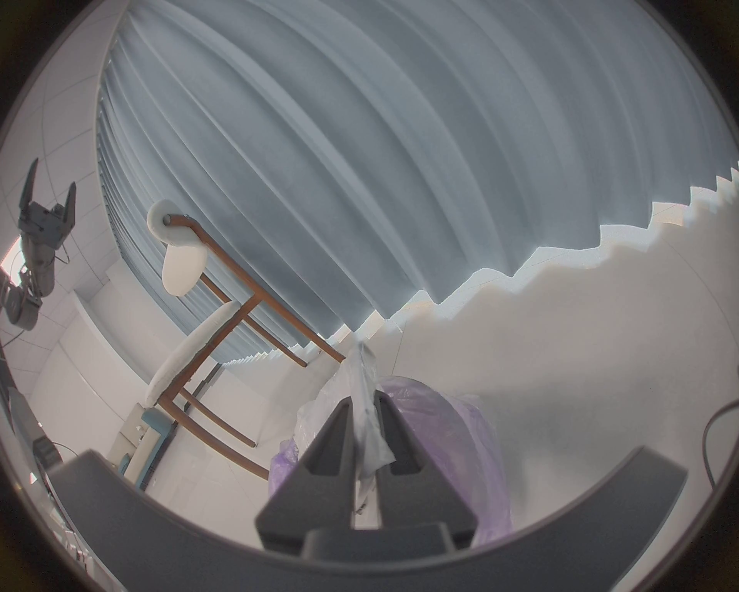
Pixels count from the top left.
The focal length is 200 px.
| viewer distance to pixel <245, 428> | 80 cm. |
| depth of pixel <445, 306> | 59 cm. |
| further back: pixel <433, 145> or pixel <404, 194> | Pixel <404, 194>. |
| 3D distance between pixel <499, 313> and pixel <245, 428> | 121 cm. |
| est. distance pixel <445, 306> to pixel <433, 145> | 44 cm. |
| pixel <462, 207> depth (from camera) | 43 cm. |
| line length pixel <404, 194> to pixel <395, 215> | 6 cm. |
